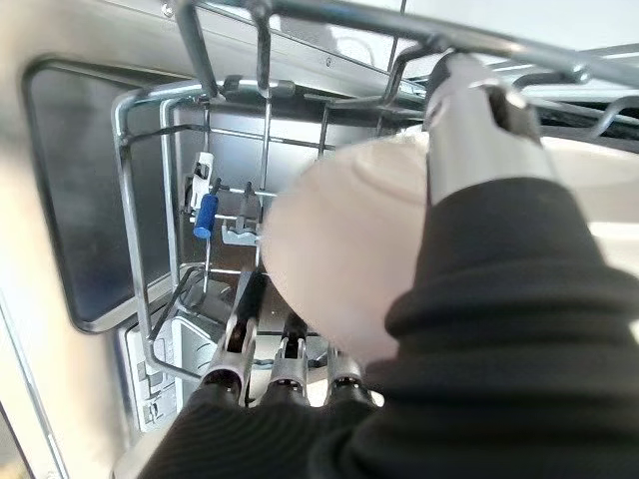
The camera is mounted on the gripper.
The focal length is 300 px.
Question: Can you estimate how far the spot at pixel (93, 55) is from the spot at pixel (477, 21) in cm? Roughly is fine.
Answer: That's roughly 34 centimeters.

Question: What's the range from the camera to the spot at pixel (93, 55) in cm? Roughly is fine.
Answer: Somewhere near 16 centimeters.

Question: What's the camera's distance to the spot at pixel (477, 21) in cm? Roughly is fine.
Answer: Approximately 31 centimeters.

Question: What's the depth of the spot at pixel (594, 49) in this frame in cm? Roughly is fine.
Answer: Estimated at 20 centimeters.

